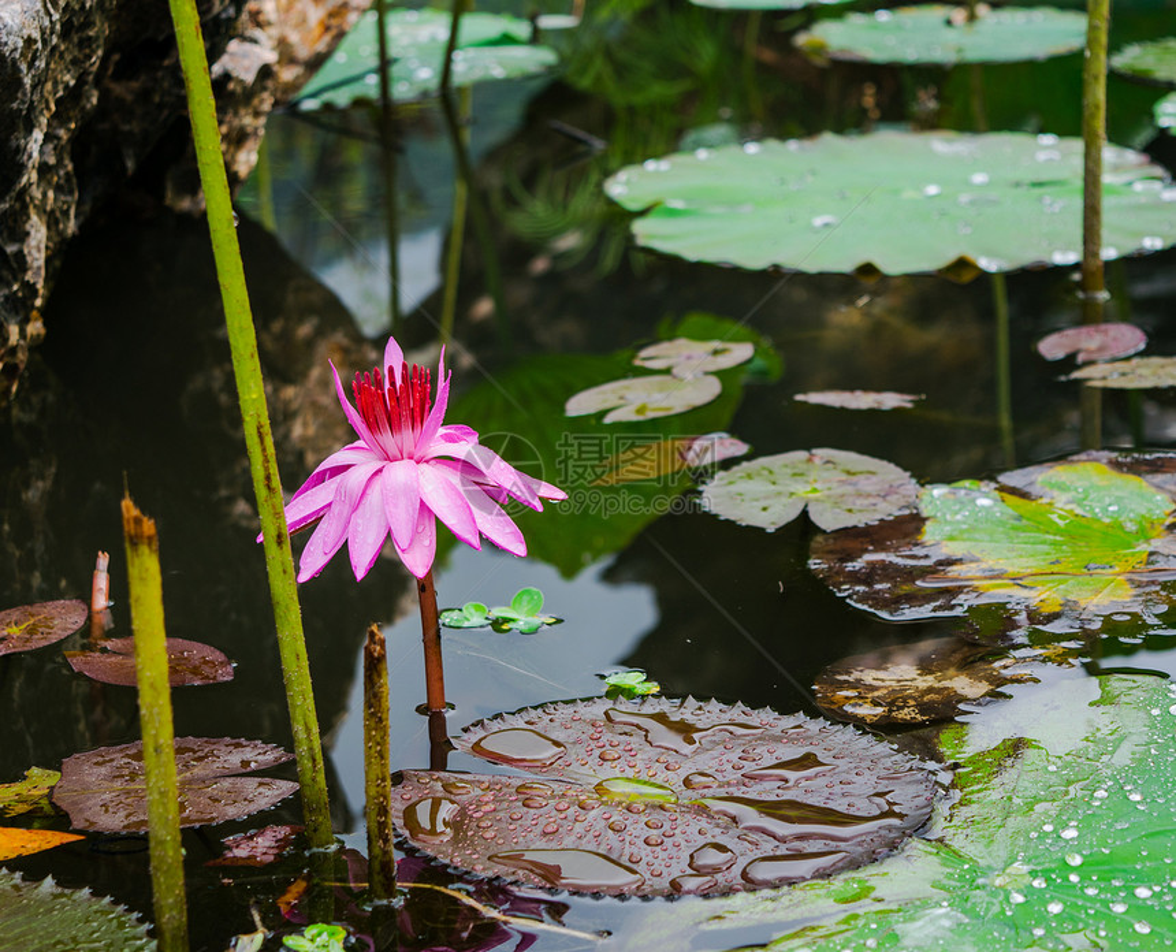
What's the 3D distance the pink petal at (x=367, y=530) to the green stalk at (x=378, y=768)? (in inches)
roughly 5.8 in

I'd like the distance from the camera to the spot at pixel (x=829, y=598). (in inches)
roughly 39.3 in

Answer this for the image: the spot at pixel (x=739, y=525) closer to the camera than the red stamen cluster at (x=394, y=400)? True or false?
false

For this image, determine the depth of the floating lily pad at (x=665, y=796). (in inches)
roughly 31.2 in

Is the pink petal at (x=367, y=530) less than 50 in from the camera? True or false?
true

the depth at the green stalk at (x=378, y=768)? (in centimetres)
roughly 71.3 cm

